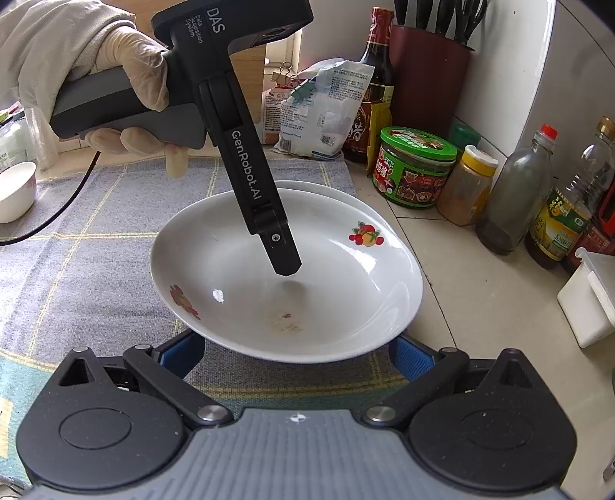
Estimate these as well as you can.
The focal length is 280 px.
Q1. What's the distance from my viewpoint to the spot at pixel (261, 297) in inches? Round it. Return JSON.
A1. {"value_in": 6}

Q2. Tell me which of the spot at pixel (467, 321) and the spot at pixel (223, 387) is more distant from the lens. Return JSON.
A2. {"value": "spot at pixel (467, 321)"}

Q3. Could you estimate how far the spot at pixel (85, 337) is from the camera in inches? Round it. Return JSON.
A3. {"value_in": 7}

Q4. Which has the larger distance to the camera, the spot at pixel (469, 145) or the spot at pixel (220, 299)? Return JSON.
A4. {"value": "spot at pixel (469, 145)"}

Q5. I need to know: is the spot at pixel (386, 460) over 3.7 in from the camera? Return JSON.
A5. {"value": false}

